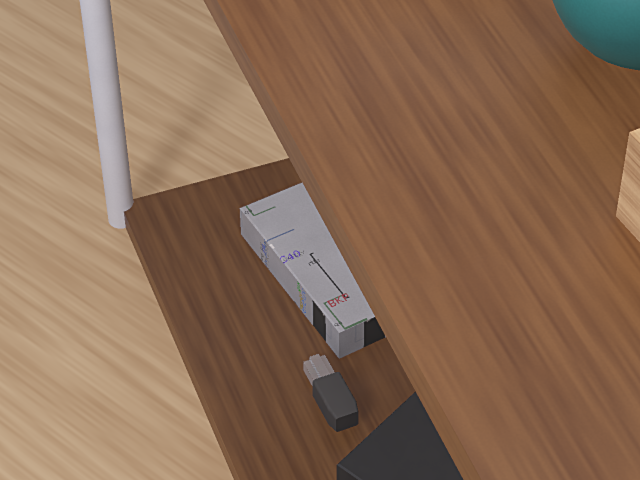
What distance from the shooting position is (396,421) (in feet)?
2.704

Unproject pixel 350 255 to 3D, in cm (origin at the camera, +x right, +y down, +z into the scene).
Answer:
(0.9, 0.5, 54.2)

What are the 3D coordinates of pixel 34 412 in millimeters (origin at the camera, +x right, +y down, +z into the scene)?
(-144, 87, 886)

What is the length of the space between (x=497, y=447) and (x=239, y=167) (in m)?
0.545

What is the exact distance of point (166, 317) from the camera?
923mm

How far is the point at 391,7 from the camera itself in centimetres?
61.8

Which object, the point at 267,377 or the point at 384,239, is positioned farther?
the point at 267,377

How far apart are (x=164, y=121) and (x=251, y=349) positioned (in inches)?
7.77

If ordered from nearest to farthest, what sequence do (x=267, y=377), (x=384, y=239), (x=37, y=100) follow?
(x=384, y=239) → (x=267, y=377) → (x=37, y=100)

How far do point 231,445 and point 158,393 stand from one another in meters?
0.060

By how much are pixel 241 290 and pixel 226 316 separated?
2.0 cm

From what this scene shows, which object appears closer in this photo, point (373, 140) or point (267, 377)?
point (373, 140)

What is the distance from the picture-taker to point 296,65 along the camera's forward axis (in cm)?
59.7

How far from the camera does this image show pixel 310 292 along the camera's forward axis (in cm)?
89.6

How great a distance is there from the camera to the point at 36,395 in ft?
2.933

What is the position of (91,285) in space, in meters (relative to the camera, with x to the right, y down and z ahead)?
(-0.123, 0.024, 0.947)

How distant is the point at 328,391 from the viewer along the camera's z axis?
861 mm

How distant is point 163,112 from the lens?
3.426 ft

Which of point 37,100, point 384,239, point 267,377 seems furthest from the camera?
point 37,100

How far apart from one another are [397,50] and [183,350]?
0.334 m

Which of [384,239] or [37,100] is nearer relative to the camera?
[384,239]

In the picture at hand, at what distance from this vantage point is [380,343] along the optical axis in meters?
0.900

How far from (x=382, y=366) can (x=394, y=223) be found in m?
0.352
